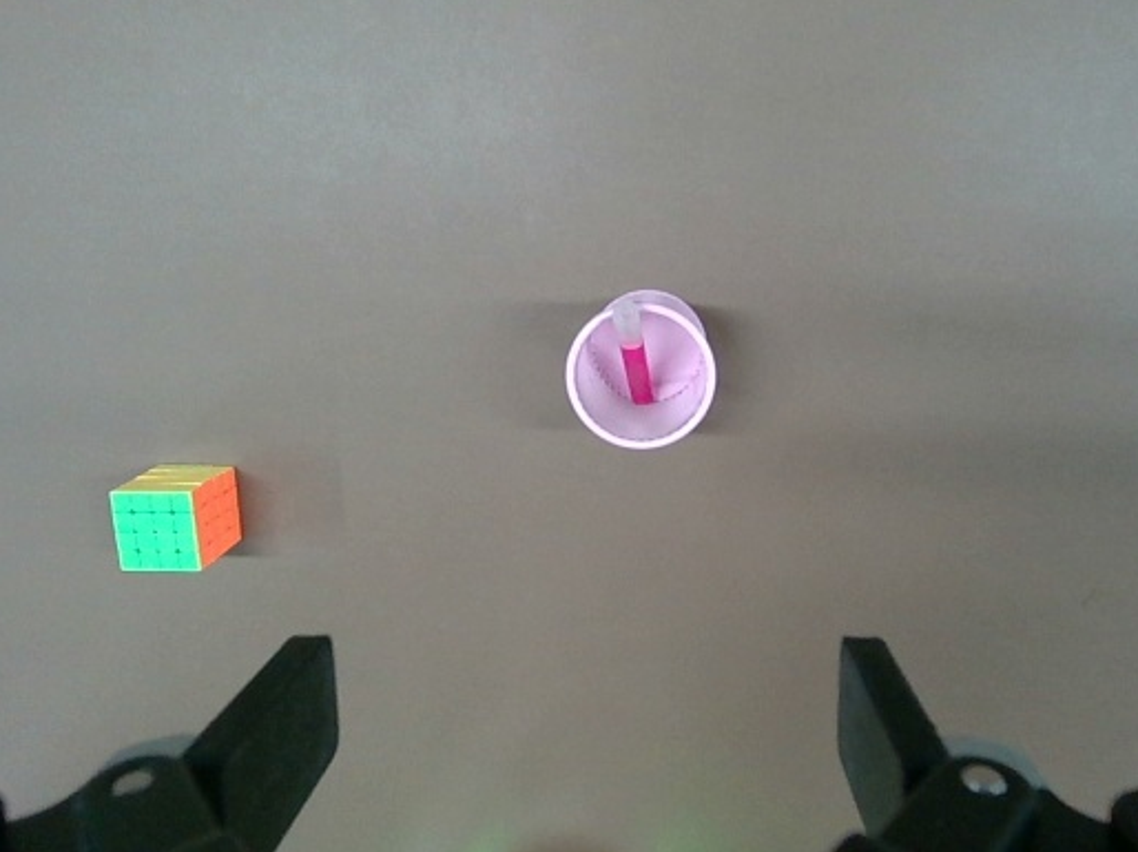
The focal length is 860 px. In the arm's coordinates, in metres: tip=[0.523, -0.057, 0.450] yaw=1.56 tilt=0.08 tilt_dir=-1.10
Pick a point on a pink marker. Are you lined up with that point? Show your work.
Pink marker: pixel (627, 315)
Spot straight below the gripper: (672, 380)
Error right in the image ≈ -0.022 m
Error up in the image ≈ 0.051 m
Image right, in the arm's axes = (cos(yaw), sin(yaw)) = (cos(1.56), sin(1.56)) = (0.011, 1.000)
Image up, in the arm's axes = (-sin(yaw), cos(yaw)) = (-1.000, 0.011)
Move = error right × image right + error up × image up = -0.022 × (0.011, 1.000) + 0.051 × (-1.000, 0.011) = (-0.051, -0.021) m
New position = tip + move = (0.523, -0.057) + (-0.051, -0.021) = (0.472, -0.078) m
Length of the move = √((-0.051)² + (-0.021)²) = 0.055 m
Lined up (within 0.02 m)? 0.055 ≥ 0.02, so no
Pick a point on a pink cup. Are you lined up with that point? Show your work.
Pink cup: pixel (683, 414)
Spot straight below the gripper: (672, 380)
Error right in the image ≈ 0.008 m
Error up in the image ≈ -0.015 m
Image right, in the arm's axes = (cos(yaw), sin(yaw)) = (cos(1.56), sin(1.56)) = (0.011, 1.000)
Image up, in the arm's axes = (-sin(yaw), cos(yaw)) = (-1.000, 0.011)
Move = error right × image right + error up × image up = 0.008 × (0.011, 1.000) + (-0.015) × (-1.000, 0.011) = (0.015, 0.008) m
New position = tip + move = (0.523, -0.057) + (0.015, 0.008) = (0.538, -0.049) m
Length of the move = √(0.015² + 0.008²) = 0.017 m
Lined up (within 0.02 m)? 0.017 < 0.02, so yes
